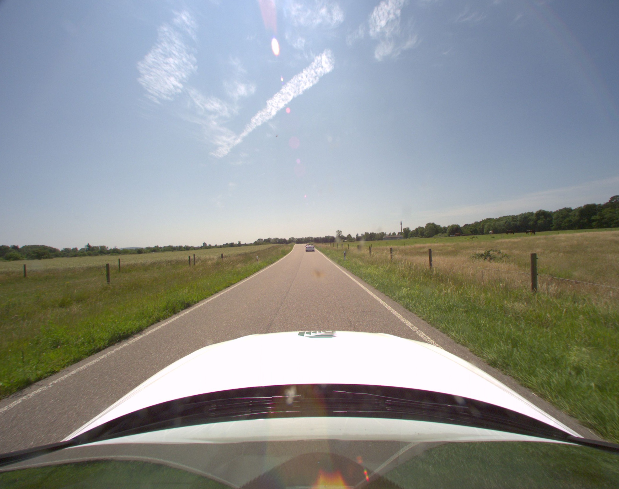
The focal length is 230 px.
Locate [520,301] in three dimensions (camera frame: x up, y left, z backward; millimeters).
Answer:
(-1256, -4541, -5079)

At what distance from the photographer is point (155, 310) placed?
605cm

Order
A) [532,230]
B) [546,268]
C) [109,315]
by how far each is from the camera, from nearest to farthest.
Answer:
[109,315] → [546,268] → [532,230]

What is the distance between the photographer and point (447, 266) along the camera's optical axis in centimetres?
1078

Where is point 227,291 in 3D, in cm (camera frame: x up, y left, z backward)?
(-183, 327, -878)

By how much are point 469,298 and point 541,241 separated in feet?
108

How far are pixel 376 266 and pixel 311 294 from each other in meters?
8.10

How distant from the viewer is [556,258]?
13.6 metres

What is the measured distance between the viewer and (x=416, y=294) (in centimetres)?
568

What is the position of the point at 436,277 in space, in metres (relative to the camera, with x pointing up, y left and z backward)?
(-1.36, -4.93, -9.31)

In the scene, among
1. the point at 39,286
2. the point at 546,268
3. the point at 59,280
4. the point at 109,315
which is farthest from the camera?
the point at 59,280

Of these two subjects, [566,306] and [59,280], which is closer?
[566,306]

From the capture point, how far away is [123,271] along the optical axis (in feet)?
77.2

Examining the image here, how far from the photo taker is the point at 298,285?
8830mm

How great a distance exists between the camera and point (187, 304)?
6836 millimetres

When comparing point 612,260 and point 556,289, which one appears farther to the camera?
point 612,260

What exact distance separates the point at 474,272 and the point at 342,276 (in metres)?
5.49

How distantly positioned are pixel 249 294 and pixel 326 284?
2820mm

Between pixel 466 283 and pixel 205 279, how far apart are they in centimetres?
1064

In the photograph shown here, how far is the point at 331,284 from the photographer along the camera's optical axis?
351 inches

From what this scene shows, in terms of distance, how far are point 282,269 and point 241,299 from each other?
327 inches

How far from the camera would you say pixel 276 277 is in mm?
11903

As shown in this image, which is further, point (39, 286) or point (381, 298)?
point (39, 286)
